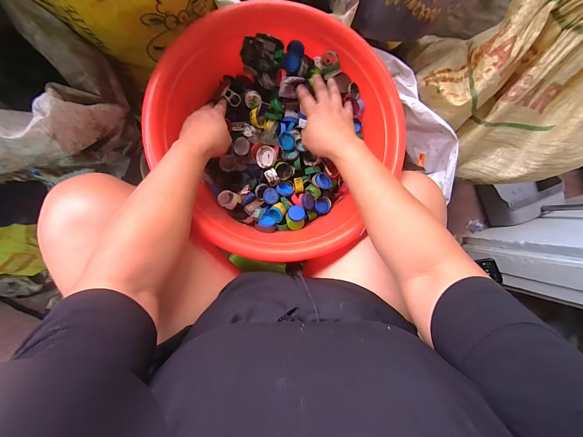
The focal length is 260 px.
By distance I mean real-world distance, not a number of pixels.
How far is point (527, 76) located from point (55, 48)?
2.678 ft

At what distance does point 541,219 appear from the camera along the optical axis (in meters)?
0.776

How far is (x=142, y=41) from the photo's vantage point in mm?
429

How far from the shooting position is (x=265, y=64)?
0.463 meters

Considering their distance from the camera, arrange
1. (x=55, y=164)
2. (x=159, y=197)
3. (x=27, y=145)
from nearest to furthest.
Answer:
(x=159, y=197) → (x=27, y=145) → (x=55, y=164)

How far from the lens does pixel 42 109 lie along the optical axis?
13.82 inches

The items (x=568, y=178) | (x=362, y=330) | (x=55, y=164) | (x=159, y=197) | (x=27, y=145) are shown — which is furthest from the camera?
(x=568, y=178)

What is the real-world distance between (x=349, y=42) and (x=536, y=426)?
1.617 ft

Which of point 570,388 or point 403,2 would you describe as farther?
point 403,2

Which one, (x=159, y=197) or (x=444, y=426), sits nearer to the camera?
(x=444, y=426)

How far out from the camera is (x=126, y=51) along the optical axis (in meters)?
0.438

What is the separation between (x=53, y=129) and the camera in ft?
1.196

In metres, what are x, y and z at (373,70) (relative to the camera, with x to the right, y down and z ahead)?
(0.134, -0.244, 0.428)

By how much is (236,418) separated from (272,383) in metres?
0.030

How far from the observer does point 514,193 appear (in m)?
0.875

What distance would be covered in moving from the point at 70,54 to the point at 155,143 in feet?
0.706

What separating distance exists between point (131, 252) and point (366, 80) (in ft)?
1.418

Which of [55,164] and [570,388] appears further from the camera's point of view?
[55,164]

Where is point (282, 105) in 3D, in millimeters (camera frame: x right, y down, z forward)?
(-17, -213, 489)

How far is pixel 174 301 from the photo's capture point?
0.334 metres

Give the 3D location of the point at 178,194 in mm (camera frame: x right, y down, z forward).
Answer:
(-133, -29, 306)

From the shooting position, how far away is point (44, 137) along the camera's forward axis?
0.363 metres

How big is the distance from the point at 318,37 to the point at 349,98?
0.109 meters
